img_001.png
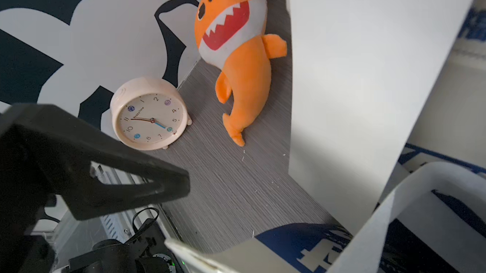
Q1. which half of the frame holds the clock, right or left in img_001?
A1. left

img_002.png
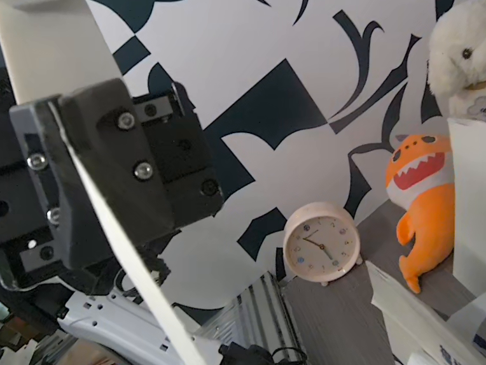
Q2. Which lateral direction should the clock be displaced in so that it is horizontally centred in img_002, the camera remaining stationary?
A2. left

